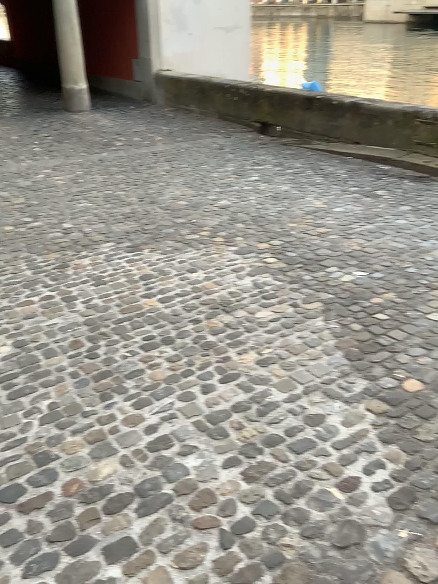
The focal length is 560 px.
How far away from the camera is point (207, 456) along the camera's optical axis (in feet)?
6.97

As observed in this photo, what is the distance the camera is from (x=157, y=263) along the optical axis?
3852 millimetres

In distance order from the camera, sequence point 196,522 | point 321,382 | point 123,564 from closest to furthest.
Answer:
point 123,564 → point 196,522 → point 321,382

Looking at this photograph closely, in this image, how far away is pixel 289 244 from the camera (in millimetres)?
4211

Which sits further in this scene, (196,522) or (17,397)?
(17,397)

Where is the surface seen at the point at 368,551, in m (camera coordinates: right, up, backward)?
(0.46, -0.80, -1.73)

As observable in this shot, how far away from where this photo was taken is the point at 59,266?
3787mm

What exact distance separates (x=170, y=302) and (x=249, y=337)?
1.95 feet

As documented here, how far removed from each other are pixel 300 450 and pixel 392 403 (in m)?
0.54

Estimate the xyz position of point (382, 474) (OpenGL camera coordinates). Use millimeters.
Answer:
(589, -660, -2034)

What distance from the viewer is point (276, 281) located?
142 inches

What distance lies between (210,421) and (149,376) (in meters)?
0.44

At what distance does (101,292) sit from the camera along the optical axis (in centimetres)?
343

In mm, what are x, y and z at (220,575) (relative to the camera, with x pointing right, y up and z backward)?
(6, -840, -1658)

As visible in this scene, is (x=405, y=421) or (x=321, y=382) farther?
(x=321, y=382)

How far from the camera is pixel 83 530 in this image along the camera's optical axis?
1.81 m

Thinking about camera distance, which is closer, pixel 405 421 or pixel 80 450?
pixel 80 450

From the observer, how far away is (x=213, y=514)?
1867mm

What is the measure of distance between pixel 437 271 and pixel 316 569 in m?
2.58

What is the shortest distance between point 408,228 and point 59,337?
2950mm

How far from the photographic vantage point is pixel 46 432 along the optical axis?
7.35ft

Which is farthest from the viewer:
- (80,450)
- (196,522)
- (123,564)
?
(80,450)

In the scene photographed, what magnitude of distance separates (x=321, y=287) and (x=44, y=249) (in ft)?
6.52
